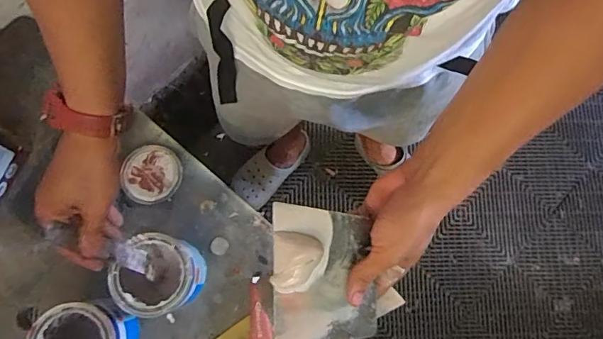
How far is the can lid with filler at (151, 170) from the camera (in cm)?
76.1
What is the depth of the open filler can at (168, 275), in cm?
66.5
